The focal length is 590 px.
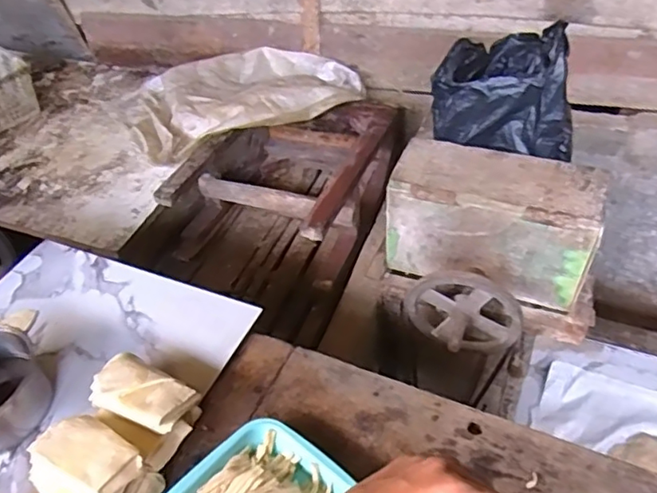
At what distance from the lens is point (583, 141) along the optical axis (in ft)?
5.553

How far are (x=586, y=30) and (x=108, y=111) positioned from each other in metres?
1.373

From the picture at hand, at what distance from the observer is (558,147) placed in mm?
1065

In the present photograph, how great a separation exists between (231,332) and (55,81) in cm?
155.5

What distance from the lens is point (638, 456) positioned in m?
1.559

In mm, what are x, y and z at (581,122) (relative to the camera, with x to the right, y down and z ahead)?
(702, -344, 1680)

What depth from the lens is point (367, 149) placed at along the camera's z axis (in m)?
1.464

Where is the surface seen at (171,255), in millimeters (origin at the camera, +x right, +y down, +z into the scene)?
(-418, 24, 1555)

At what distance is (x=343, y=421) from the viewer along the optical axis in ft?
2.609

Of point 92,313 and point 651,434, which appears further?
point 651,434

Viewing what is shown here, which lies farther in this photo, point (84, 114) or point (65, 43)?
point (65, 43)

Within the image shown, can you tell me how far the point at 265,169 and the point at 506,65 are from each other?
33.57 inches

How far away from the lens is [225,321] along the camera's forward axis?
90.6 cm

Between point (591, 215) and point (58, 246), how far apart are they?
93.1cm

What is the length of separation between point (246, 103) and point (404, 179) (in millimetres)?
735

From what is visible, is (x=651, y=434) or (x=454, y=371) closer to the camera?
(x=454, y=371)

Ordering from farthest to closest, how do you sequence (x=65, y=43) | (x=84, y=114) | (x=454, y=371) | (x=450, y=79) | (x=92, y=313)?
(x=65, y=43)
(x=84, y=114)
(x=454, y=371)
(x=450, y=79)
(x=92, y=313)

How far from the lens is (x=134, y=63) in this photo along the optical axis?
2014 mm

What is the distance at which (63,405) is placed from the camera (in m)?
0.844

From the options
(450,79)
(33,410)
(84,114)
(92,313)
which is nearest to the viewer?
(33,410)

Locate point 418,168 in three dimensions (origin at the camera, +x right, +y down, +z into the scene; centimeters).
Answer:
(15.9, -13.7, 105.6)

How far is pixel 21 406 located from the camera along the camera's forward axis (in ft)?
2.583

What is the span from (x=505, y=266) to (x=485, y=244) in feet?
0.208
